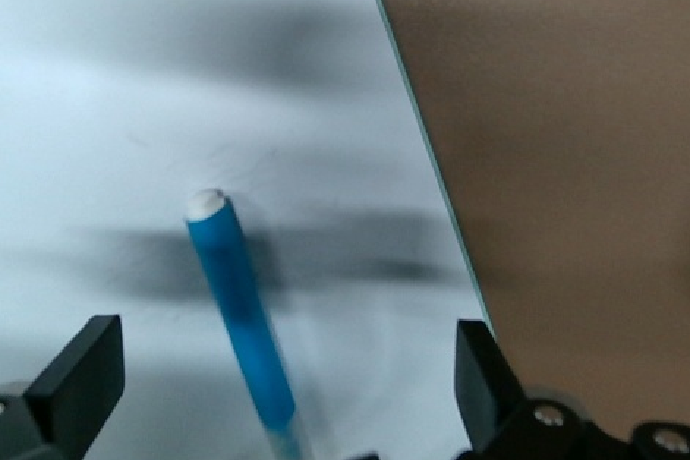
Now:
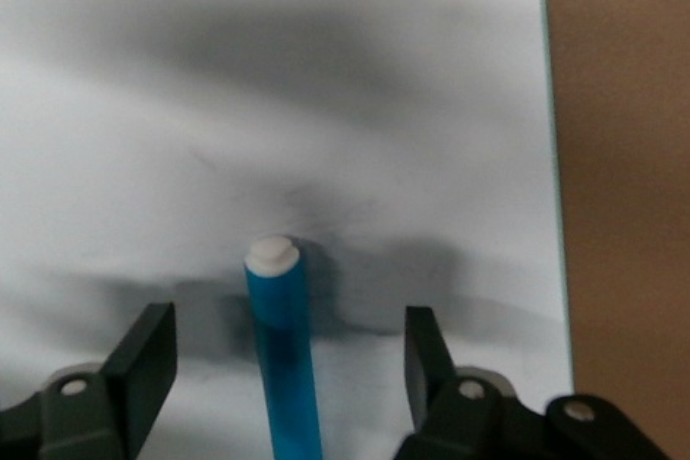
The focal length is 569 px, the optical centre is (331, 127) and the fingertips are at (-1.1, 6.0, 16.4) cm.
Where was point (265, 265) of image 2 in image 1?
[200, 211]
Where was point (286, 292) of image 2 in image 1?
[218, 229]
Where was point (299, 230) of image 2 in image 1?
[224, 183]
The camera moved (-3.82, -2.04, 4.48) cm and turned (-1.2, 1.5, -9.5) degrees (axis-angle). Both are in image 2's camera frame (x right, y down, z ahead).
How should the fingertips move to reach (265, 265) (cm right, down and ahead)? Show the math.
Match in image 1: (200, 211)
Lens distortion: small
With the camera's turn undone = (200, 211) rotated by (1.2, -1.5, 9.5) degrees = (173, 175)
Shift in x = 173 − 265 = -92 px
Pixels from centre = 173 − 331 = -158 px
Depth = (focal length × move right − pixels from centre × move ahead) ÷ shift = (569 × (-3.82) − (-158) × 4.48) ÷ (-92) = (-2173.58 − (-707.84)) ÷ (-92) = -1465.74 ÷ (-92) = 15.9 cm
Right of the camera = (x − centre x) × depth ÷ focal length = (265 − 331) × 15.9 ÷ 569 = -1.8 cm
Down from the camera = (y − centre y) × depth ÷ focal length = (265 − 127) × 15.9 ÷ 569 = 3.9 cm
From the fingertips = (right, down, depth) − fingertips = (-1.8, 3.9, 15.9) − (-1.1, 6.0, 16.4) = (-0.7, -2.1, -0.5) cm
Between the fingers? no
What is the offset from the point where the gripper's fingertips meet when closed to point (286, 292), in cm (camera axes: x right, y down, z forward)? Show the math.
Match in image 1: (218, 229)
Lens distortion: small
With the camera's turn undone = (218, 229) rotated by (1.2, -1.5, 9.5) degrees = (188, 196)
Shift in x = 188 − 286 = -98 px
Pixels from centre = 188 − 331 = -143 px
Depth = (focal length × move right − pixels from centre × move ahead) ÷ shift = (569 × (-3.82) − (-143) × 4.48) ÷ (-98) = (-2173.58 − (-640.64)) ÷ (-98) = -1532.94 ÷ (-98) = 15.6 cm
Right of the camera = (x − centre x) × depth ÷ focal length = (286 − 331) × 15.6 ÷ 569 = -1.2 cm
Down from the camera = (y − centre y) × depth ÷ focal length = (292 − 127) × 15.6 ÷ 569 = 4.5 cm
From the fingertips = (right, down, depth) − fingertips = (-1.2, 4.5, 15.6) − (-1.1, 6.0, 16.4) = (-0.1, -1.5, -0.8) cm
Between the fingers? maybe
